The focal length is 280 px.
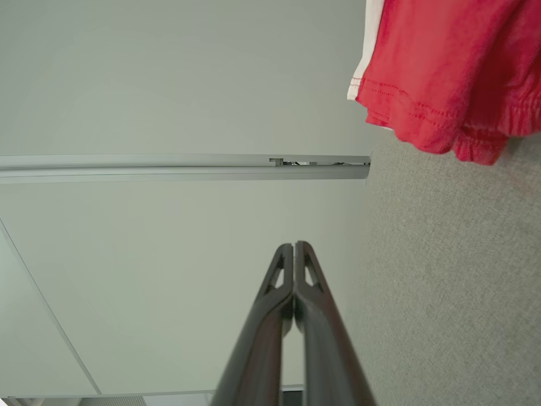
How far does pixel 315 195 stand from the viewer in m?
0.749

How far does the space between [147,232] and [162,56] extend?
1.476 ft

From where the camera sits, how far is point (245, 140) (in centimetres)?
70.6

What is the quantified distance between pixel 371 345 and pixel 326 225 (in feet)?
1.454

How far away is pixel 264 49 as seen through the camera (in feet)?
2.079

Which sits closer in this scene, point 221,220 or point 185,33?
point 185,33

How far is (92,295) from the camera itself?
2.895 ft

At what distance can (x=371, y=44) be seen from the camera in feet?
0.684

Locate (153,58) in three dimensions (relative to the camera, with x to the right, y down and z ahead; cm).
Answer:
(-25.7, -31.7, 64.9)

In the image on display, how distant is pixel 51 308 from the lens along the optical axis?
0.906 m

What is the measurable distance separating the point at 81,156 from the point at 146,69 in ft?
0.919

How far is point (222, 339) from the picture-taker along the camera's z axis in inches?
37.02

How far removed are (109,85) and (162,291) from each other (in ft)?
1.908

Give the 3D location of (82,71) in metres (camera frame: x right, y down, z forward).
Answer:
(-0.424, -0.294, 0.665)

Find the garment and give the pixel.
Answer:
(454, 74)

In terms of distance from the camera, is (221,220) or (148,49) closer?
(148,49)

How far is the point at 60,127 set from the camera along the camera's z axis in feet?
2.332

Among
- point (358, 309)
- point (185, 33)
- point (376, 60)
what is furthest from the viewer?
point (185, 33)
